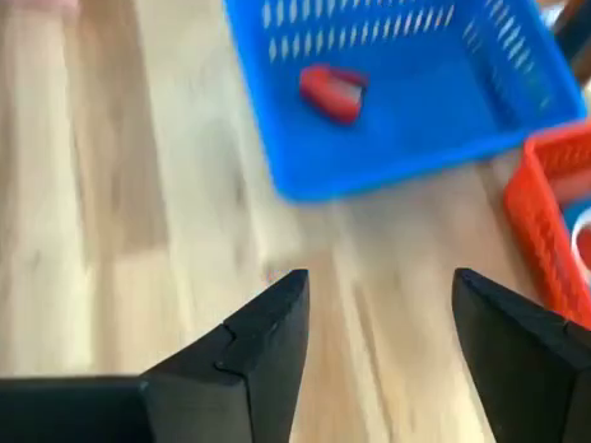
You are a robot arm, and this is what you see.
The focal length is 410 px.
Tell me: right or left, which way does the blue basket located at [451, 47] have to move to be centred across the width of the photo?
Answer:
left
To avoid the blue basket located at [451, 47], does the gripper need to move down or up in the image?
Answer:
down
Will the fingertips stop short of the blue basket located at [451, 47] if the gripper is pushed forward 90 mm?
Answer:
yep
